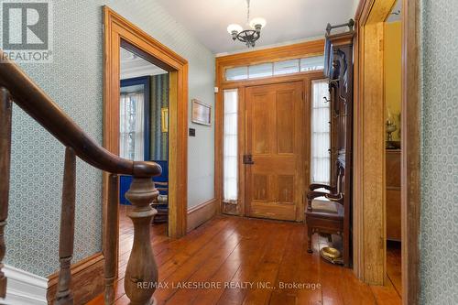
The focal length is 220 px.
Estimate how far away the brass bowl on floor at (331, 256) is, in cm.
217.8
